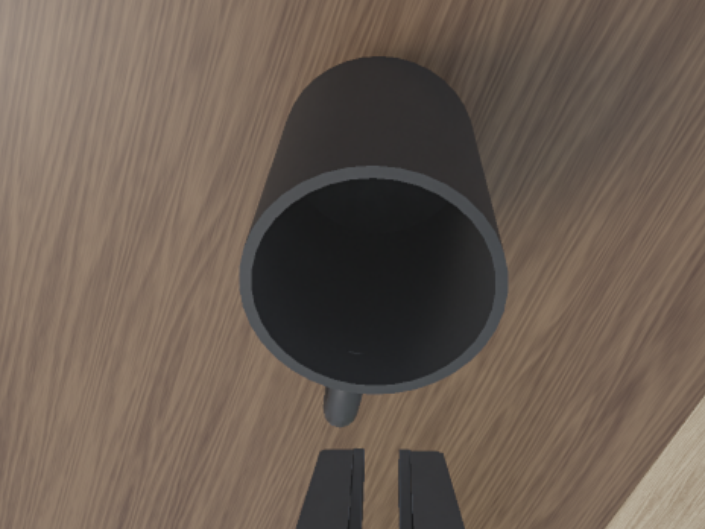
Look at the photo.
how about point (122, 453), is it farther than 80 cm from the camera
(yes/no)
No
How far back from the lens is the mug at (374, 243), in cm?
Around 27.0 cm
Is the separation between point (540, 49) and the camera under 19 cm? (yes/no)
No
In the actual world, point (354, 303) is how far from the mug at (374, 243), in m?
Around 0.038 m
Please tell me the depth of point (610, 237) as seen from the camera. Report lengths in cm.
Around 27.8 cm
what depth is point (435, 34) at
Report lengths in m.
Around 0.244 m
